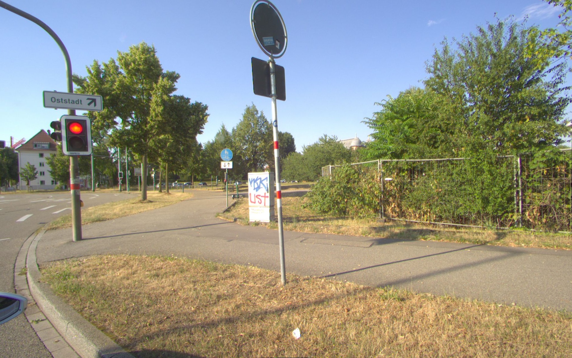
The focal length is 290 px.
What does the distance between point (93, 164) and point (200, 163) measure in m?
23.0

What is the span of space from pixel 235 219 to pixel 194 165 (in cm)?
4418

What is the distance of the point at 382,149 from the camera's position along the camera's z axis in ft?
34.6

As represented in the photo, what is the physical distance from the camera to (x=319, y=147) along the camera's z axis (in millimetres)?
60471

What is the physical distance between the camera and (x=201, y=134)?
18.8 m

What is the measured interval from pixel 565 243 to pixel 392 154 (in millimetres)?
5472

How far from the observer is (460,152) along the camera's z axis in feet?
26.9

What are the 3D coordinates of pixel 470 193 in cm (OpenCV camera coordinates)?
(494, 22, 785)

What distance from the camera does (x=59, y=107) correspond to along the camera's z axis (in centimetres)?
745

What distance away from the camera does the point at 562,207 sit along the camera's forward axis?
6685 mm

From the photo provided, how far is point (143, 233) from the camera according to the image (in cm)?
837

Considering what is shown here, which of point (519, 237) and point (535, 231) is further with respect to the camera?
point (535, 231)

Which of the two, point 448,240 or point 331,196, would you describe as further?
point 331,196

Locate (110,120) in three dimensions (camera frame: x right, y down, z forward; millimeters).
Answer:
(-9617, -3341, 16037)

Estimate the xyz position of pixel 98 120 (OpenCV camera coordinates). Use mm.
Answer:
(-10471, -3458, 16335)

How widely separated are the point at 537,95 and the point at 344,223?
5.27 meters

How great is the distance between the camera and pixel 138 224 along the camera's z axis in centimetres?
1012

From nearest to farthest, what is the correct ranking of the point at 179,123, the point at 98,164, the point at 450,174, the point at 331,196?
1. the point at 450,174
2. the point at 331,196
3. the point at 179,123
4. the point at 98,164

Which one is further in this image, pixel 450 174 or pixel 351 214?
pixel 351 214

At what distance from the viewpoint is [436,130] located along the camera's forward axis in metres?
9.78

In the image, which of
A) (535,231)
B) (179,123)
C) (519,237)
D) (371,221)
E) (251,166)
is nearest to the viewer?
(519,237)

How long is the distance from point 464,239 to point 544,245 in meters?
1.28

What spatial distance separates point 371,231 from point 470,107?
454 cm
